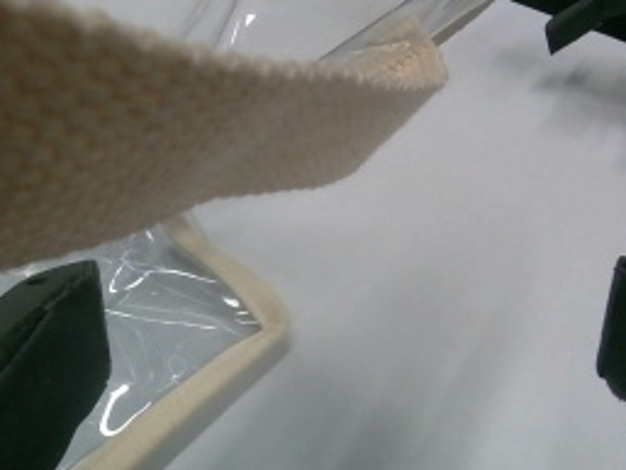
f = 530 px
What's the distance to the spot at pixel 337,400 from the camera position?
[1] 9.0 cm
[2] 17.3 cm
[2] 17.3 cm
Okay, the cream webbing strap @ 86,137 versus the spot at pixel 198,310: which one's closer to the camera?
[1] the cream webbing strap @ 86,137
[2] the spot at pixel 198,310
[1] the cream webbing strap @ 86,137
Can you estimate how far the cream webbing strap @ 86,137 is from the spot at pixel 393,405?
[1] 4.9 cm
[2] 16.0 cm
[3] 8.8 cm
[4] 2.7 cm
[2] 16.0 cm
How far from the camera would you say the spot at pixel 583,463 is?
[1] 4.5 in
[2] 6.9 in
[2] 6.9 in
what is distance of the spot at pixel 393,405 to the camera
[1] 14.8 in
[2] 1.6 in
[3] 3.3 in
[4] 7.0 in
[4] 7.0 in
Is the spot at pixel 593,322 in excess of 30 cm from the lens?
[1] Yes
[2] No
[2] No
